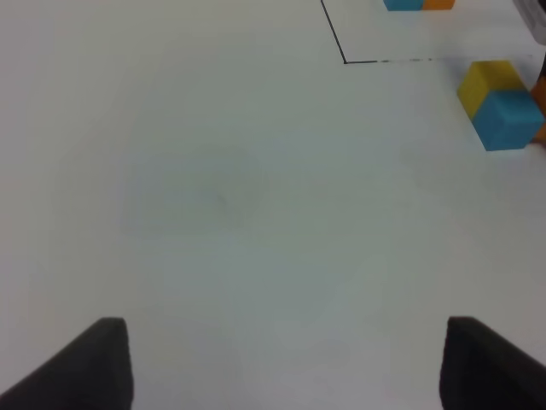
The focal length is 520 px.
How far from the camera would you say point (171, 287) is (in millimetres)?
360

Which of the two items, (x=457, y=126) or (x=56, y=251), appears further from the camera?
(x=457, y=126)

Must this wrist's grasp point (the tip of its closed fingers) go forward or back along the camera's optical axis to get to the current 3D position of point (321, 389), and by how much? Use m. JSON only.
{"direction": "forward", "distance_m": 0.209}

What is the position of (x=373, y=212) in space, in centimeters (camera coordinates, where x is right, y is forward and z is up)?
(7.8, 42.1, -0.3)

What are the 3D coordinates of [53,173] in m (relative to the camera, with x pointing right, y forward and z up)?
(-0.173, 0.403, 0.027)

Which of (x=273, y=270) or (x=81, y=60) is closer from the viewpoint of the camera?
(x=273, y=270)

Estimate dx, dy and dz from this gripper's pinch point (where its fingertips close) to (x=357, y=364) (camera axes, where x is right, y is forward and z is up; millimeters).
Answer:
(50, 221, -73)

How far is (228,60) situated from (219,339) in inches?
11.15

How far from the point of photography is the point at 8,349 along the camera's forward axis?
322mm

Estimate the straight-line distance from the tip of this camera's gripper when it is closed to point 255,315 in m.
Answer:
0.237

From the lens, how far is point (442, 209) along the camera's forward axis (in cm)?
43.2

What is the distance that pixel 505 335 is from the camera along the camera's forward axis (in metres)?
0.370

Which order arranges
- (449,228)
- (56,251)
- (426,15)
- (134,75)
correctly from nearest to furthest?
(56,251) → (449,228) → (134,75) → (426,15)

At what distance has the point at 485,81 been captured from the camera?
1.573 feet

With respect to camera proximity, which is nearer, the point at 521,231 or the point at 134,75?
the point at 521,231

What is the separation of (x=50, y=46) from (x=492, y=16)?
48.3 cm

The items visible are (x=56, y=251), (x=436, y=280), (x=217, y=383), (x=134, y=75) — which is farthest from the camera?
(x=134, y=75)

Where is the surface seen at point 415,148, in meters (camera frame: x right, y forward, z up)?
(0.125, 0.470, 0.054)

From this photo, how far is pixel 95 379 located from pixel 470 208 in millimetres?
391

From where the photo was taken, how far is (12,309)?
0.337 m

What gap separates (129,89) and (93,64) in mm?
46

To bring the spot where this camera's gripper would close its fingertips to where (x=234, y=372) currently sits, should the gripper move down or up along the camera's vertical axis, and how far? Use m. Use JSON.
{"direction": "down", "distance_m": 0.075}

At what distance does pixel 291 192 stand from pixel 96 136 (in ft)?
0.549

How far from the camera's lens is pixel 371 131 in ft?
1.557

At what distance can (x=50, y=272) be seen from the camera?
0.355 meters

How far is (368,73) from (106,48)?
25.6 cm

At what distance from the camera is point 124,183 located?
406 mm
